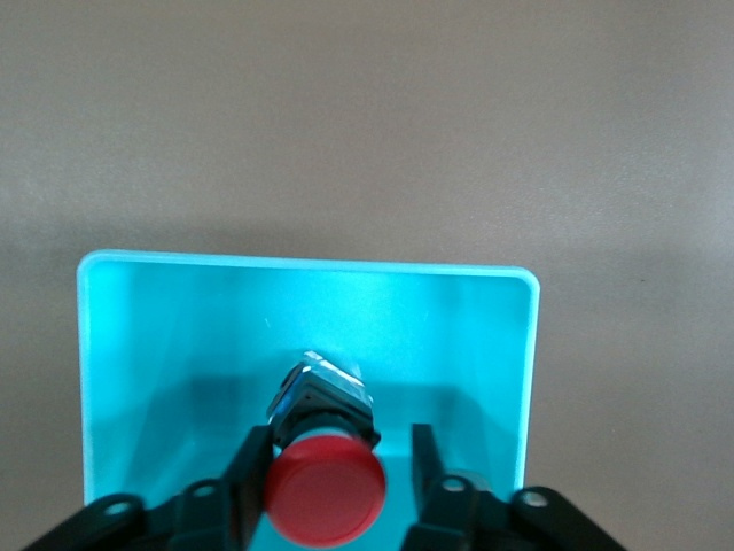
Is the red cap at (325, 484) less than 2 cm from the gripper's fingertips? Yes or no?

no

